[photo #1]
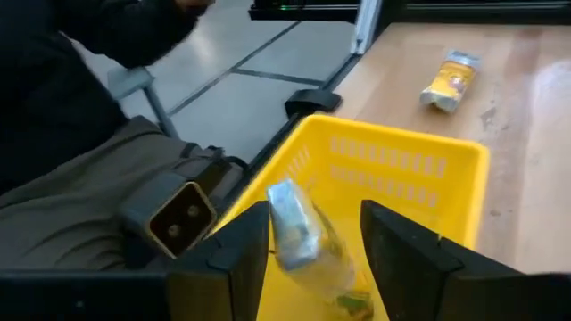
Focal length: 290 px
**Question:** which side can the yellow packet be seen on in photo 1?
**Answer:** Right.

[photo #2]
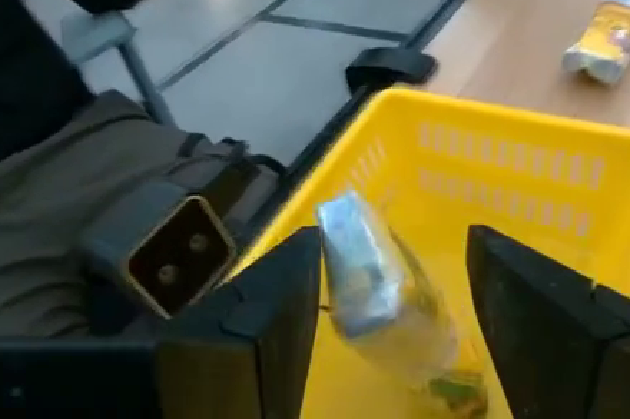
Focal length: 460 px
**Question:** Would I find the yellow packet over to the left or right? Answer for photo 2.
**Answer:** Right.

